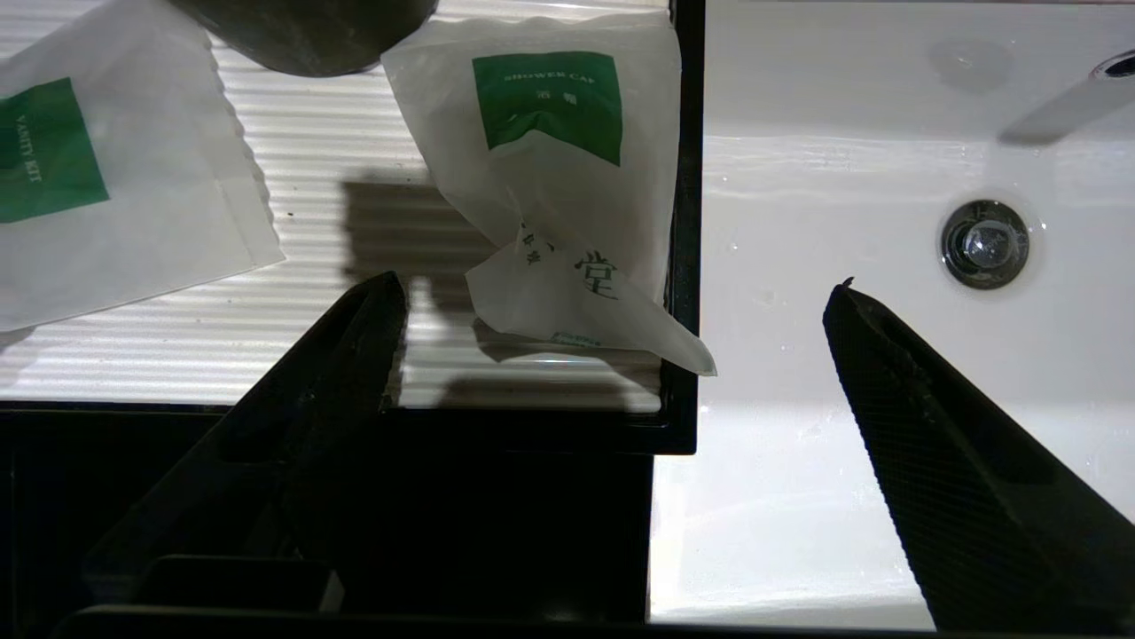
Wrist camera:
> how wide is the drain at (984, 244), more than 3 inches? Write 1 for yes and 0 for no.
0
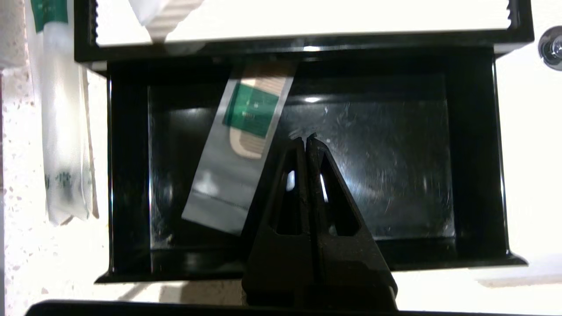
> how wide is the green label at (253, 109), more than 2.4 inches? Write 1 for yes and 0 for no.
0
